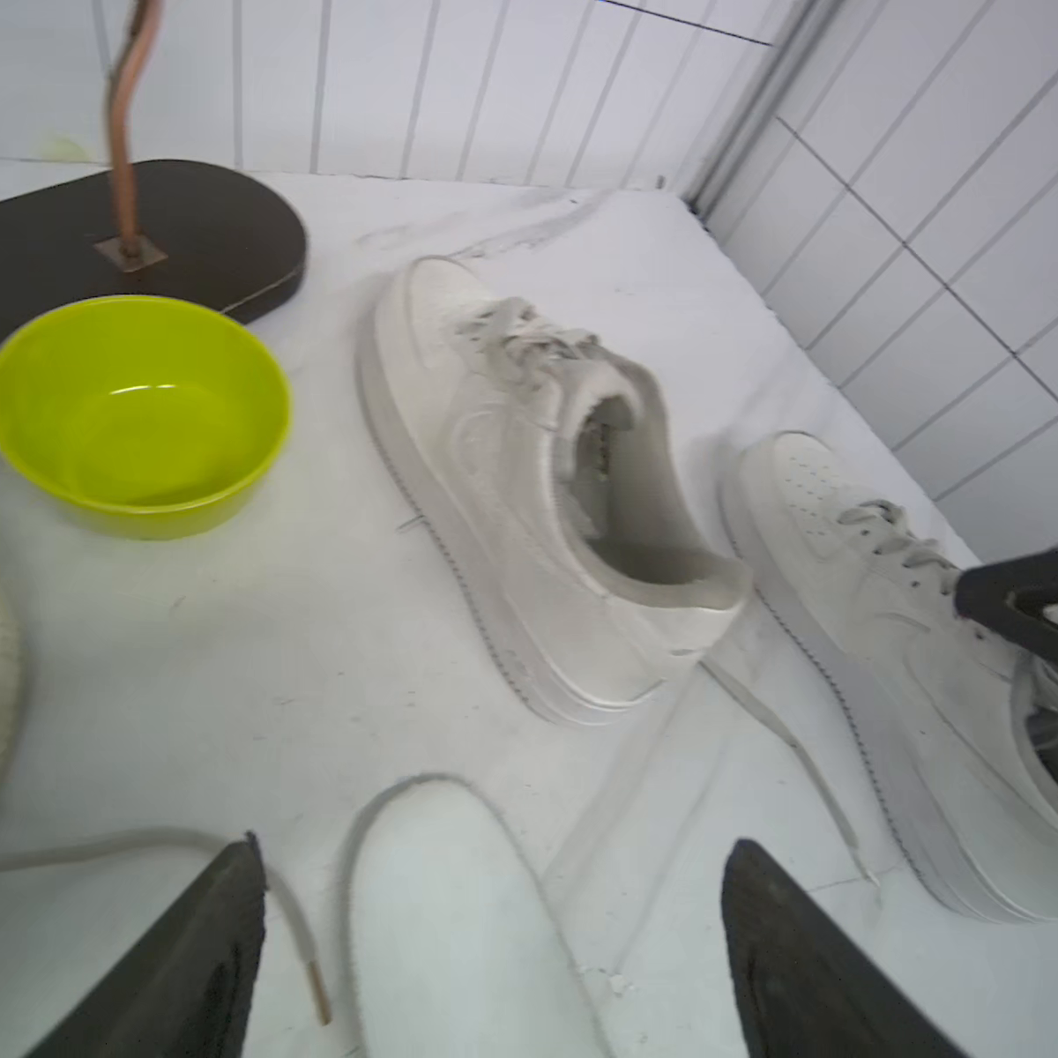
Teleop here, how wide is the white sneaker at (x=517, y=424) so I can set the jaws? 12.6 centimetres
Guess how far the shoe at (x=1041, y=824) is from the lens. 26.0 centimetres
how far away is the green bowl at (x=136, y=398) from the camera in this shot 28.3 centimetres
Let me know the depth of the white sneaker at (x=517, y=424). 25.1 centimetres
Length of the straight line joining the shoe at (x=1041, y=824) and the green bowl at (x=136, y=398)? 44.8 centimetres
